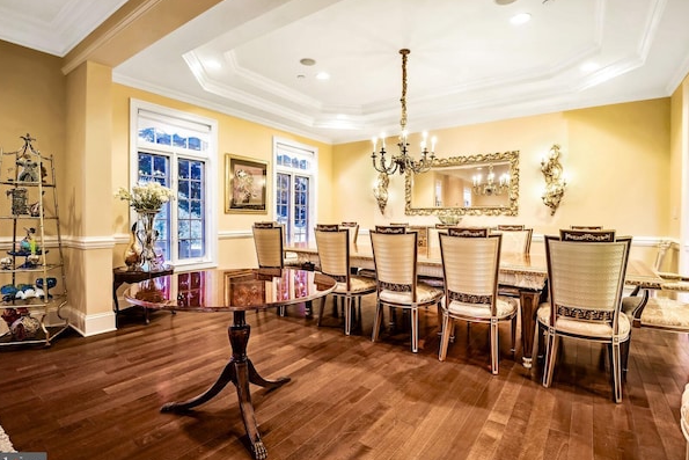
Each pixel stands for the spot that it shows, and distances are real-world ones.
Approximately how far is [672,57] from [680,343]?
9.01ft

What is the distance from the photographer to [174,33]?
3.03 m

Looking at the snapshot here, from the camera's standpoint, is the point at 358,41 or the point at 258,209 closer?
the point at 358,41

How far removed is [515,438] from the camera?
5.89ft

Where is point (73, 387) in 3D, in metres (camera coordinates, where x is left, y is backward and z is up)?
(1.77, -2.22, -1.03)

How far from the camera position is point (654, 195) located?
446cm

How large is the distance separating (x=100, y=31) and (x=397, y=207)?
15.9 feet

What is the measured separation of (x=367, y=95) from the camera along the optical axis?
5.29 m

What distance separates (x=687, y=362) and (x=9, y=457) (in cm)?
438

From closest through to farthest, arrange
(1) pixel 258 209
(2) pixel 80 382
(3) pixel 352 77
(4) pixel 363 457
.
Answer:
1. (4) pixel 363 457
2. (2) pixel 80 382
3. (3) pixel 352 77
4. (1) pixel 258 209

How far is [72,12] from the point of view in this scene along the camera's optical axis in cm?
292

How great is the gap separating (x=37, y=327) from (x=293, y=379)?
259 cm

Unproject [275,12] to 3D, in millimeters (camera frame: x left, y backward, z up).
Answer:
(556, -2765, 1739)

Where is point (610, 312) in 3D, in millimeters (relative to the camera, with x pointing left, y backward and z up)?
(-1666, -2210, -514)

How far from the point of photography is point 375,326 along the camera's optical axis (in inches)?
125

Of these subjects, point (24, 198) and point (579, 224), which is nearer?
point (24, 198)

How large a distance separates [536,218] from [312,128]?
389 centimetres

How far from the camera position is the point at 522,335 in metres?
2.69

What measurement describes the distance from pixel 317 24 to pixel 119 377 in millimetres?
3353

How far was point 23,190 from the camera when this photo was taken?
306 cm

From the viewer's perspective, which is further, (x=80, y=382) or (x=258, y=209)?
(x=258, y=209)

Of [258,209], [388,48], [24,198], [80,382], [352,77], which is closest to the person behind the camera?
[80,382]

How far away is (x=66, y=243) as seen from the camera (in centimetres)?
347
